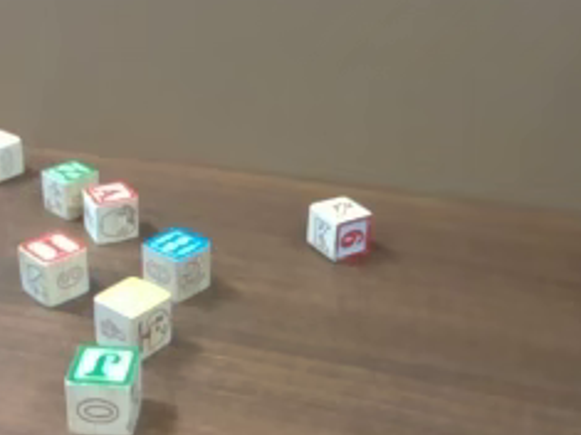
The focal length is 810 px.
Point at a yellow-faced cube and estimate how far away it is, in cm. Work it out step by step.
Pixel: (134, 305)
Opposite edges: (94, 301), (171, 328)
Size in pixels = sqrt((171 - 94)**2 + (328 - 301)**2) = 82 px
True size ~ 4.2 cm
Depth = focal length * true size / size in pixels = 810 * 4.2 / 82 = 41.5 cm
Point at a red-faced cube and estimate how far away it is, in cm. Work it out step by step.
Pixel: (337, 218)
Opposite edges: (307, 228), (369, 228)
Size in pixels = 369 - 307 = 62 px
True size ~ 4.0 cm
Depth = focal length * true size / size in pixels = 810 * 4.0 / 62 = 52.3 cm
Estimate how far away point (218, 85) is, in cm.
62.9
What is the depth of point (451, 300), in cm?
48.3
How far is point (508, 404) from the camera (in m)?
0.397
